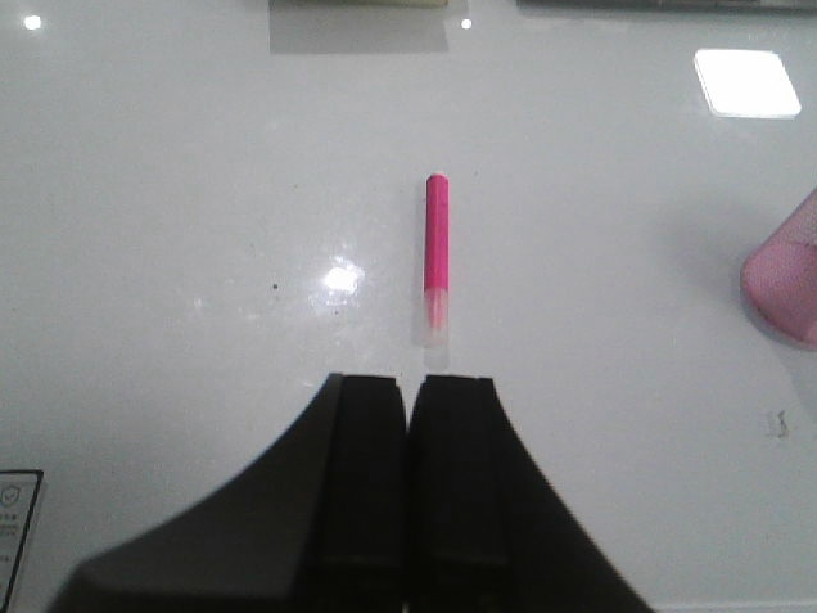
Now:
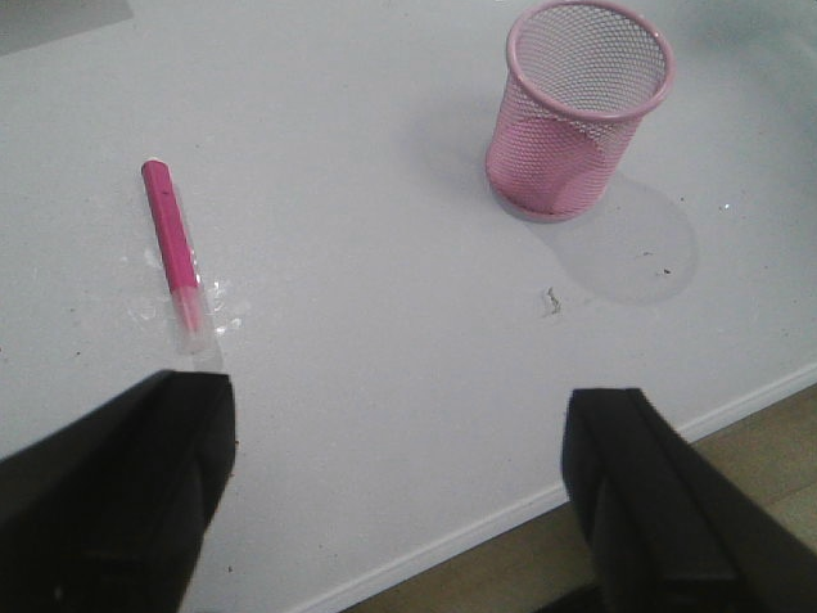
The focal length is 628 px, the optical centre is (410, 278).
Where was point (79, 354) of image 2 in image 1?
[336, 313]
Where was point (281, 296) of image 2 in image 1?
[515, 324]
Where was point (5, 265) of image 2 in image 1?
[299, 221]
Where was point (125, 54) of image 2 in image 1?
[435, 80]
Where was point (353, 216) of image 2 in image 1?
[598, 276]
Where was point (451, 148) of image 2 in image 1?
[709, 244]
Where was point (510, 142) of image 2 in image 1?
[787, 256]
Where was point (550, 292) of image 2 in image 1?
[780, 415]
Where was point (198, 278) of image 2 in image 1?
[449, 283]
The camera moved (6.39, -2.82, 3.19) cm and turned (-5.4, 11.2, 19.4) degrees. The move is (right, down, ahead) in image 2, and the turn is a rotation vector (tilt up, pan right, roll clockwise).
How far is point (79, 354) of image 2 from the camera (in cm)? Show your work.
Match in image 1: (336, 313)
Lens distortion: small
Without the rotation = (336, 313) rotated by (5.4, -11.2, -19.4) degrees = (216, 300)
Parallax in x = 216 - 79 = 137 px
Pixels from centre = 216 - 410 = -194 px
Depth = (focal length * move right - pixels from centre * move ahead) / parallax = (628 * 6.39 - (-194) * 3.19) / 137 = (4012.92 - (-618.86)) / 137 = 4631.78 / 137 = 33.8 cm
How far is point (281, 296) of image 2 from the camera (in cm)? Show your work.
Match in image 1: (515, 324)
Lens distortion: small
Without the rotation = (515, 324) rotated by (5.4, -11.2, -19.4) degrees = (393, 249)
Parallax in x = 393 - 281 = 112 px
Pixels from centre = 393 - 410 = -17 px
Depth = (focal length * move right - pixels from centre * move ahead) / parallax = (628 * 6.39 - (-17) * 3.19) / 112 = (4012.92 - (-54.23)) / 112 = 4067.15 / 112 = 36.3 cm
